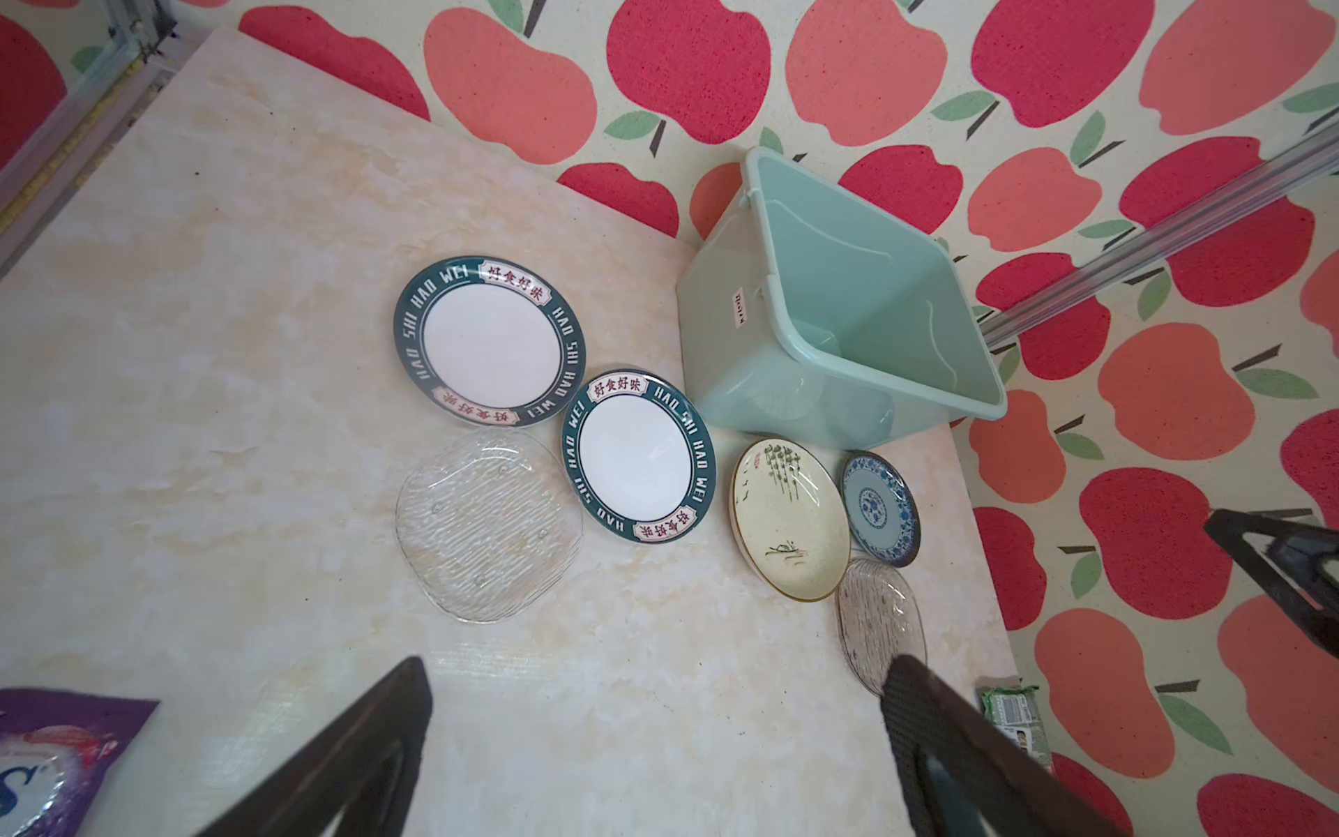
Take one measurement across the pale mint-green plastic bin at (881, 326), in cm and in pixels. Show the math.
True size ≈ 37.8 cm
Edges: (693, 262), (992, 419)
Apparent size = sqrt((992 - 693)^2 + (419 - 262)^2) = 338 px
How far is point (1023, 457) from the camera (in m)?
0.790
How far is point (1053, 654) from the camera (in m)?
0.698
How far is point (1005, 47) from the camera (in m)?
0.507
